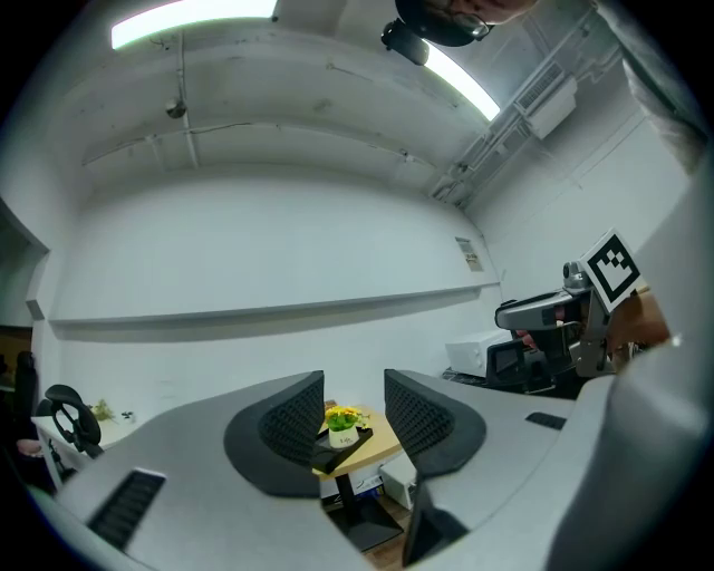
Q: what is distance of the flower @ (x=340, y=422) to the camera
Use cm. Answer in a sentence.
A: The distance from the camera to the flower @ (x=340, y=422) is 58 centimeters.
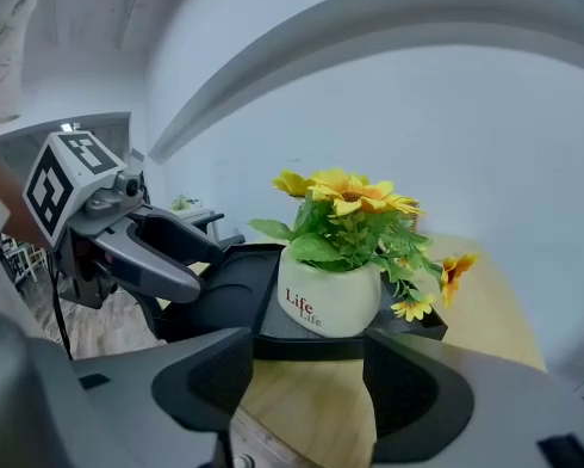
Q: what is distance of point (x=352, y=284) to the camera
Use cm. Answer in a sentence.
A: The distance from the camera to point (x=352, y=284) is 16 centimeters.
